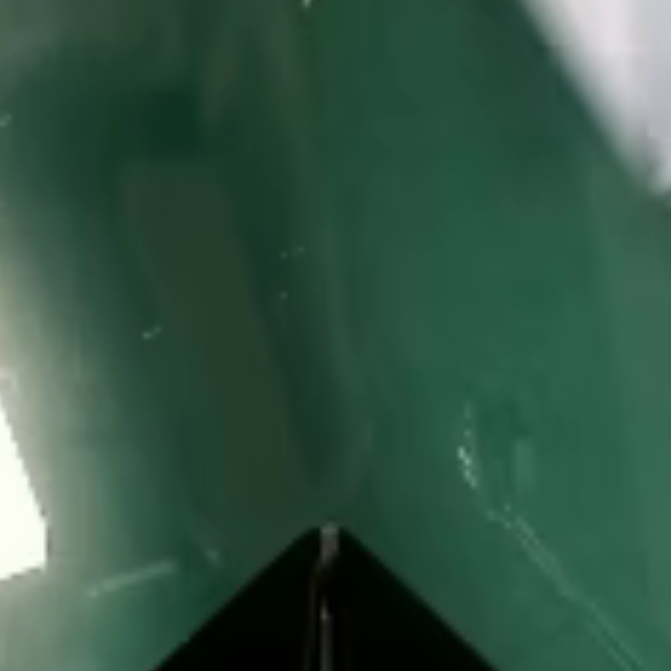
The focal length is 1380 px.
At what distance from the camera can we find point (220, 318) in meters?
0.347

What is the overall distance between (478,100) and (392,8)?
32 millimetres

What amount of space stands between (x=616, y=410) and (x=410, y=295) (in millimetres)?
70

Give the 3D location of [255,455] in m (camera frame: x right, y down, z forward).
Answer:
(-0.021, 0.032, 0.361)

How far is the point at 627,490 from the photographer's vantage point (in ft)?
1.276

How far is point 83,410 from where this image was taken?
0.347 m

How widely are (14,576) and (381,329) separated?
0.115 meters

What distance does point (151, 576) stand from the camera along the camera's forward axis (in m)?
0.366

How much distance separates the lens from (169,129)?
32.9 cm

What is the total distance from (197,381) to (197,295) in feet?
0.075

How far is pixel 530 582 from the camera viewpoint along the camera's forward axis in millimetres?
391

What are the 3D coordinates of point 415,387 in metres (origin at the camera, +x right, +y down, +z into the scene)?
(0.021, 0.014, 0.365)

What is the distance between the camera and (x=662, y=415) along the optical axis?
384mm

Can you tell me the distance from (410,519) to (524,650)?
0.189ft

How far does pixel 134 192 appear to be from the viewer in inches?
13.08

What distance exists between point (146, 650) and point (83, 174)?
13.2 cm

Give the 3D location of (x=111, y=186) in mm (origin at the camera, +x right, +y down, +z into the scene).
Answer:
(-54, -36, 331)

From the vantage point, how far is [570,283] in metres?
0.365
